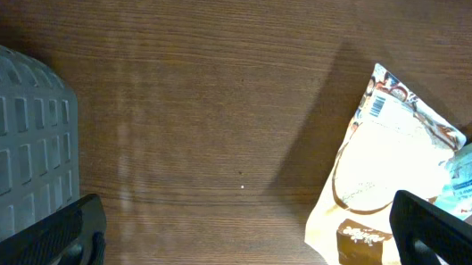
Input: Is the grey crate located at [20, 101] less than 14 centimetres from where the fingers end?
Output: no
